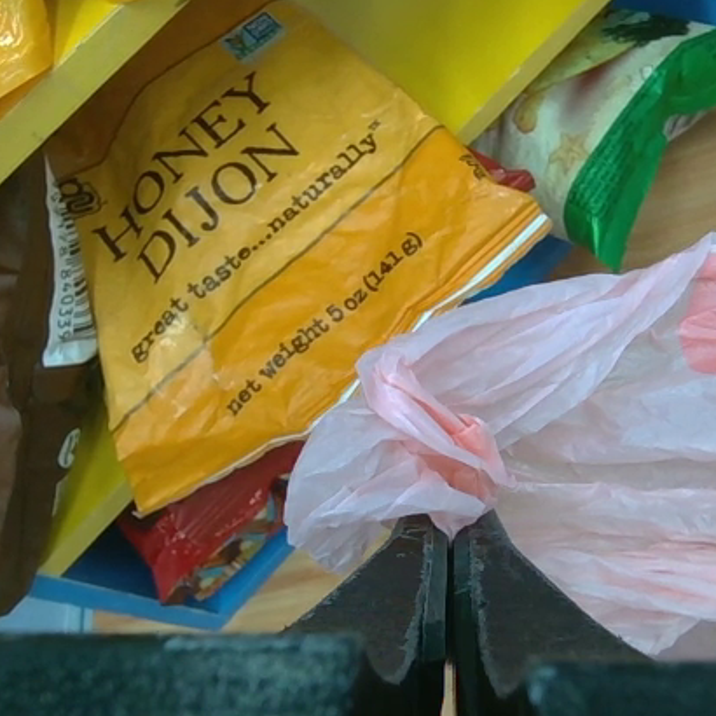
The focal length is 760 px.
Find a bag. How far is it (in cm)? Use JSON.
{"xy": [294, 217], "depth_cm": 27.9}
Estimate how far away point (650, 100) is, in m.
0.359
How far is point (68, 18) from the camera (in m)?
0.202
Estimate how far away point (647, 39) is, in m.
0.374
